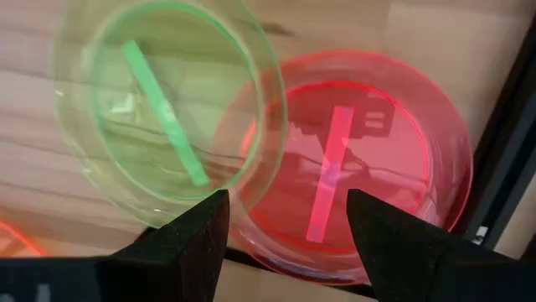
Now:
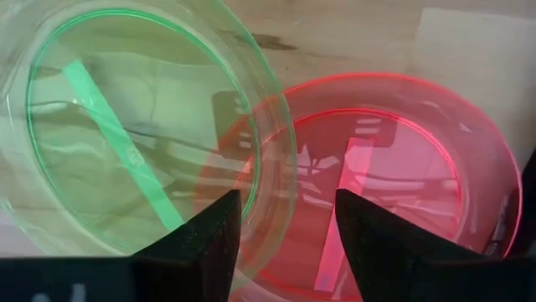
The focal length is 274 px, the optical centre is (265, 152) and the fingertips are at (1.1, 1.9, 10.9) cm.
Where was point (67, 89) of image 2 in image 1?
[124, 63]
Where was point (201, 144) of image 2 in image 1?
[216, 110]
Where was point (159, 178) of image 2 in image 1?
[187, 137]
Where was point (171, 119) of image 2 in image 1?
[196, 89]
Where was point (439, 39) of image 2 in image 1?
[406, 27]
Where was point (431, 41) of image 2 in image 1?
[399, 28]
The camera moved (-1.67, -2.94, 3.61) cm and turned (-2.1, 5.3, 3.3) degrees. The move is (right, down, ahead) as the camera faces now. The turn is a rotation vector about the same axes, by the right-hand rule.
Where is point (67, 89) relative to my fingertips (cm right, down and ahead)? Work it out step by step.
Same point in image 1: (124, 63)
Lens distortion: small
With the camera's turn undone = (124, 63) rotated by (2.1, -5.3, -3.3) degrees = (82, 56)
Shift in y = 56 - 89 = -33 px
Pixels from centre = 56 - 152 = -96 px
Depth = (focal length * move down - pixels from centre * move ahead) / shift = (274 * (-2.94) - (-96) * 3.61) / (-33) = (-805.56 - (-346.56)) / (-33) = -459 / (-33) = 13.9 cm
Right of the camera: about -10.2 cm
Down from the camera: about -3.3 cm
Offset = (right, down, depth) - fingertips = (-10.2, -3.3, 13.9) - (1.1, 1.9, 10.9) = (-11.3, -5.2, 3.0) cm
If I closed now, would that point be between the fingertips? no
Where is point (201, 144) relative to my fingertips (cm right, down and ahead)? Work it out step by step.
Same point in image 1: (216, 110)
Lens distortion: small
With the camera's turn undone = (216, 110) rotated by (2.1, -5.3, -3.3) degrees = (186, 102)
Shift in y = 102 - 144 = -42 px
Pixels from centre = 102 - 152 = -50 px
Depth = (focal length * move down - pixels from centre * move ahead) / shift = (274 * (-2.94) - (-50) * 3.61) / (-42) = (-805.56 - (-180.5)) / (-42) = -625.06 / (-42) = 14.9 cm
Right of the camera = (x - centre x) * depth / focal length = (201 - 265) * 14.9 / 274 = -3.5 cm
Down from the camera = (y - centre y) * depth / focal length = (144 - 152) * 14.9 / 274 = -0.4 cm
Offset = (right, down, depth) - fingertips = (-3.5, -0.4, 14.9) - (1.1, 1.9, 10.9) = (-4.6, -2.3, 4.0) cm
If I closed now, would that point be between the fingertips? no
